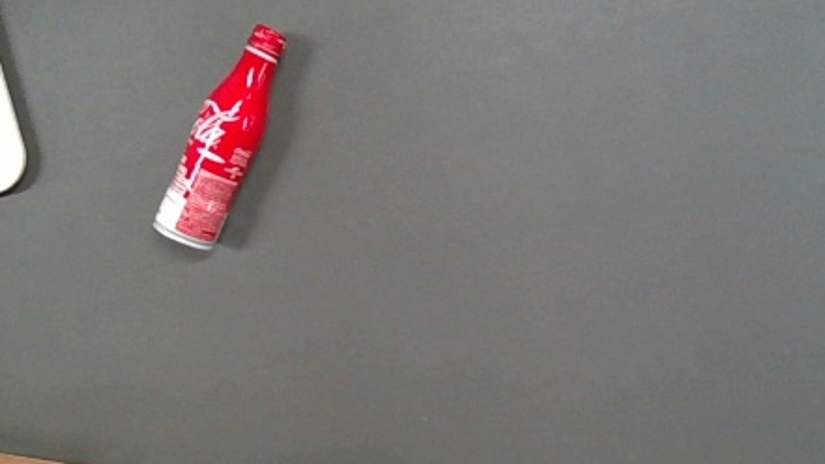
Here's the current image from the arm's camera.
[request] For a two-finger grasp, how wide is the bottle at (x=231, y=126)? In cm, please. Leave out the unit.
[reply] 5.2
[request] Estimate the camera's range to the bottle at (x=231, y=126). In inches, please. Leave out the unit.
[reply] 22.7
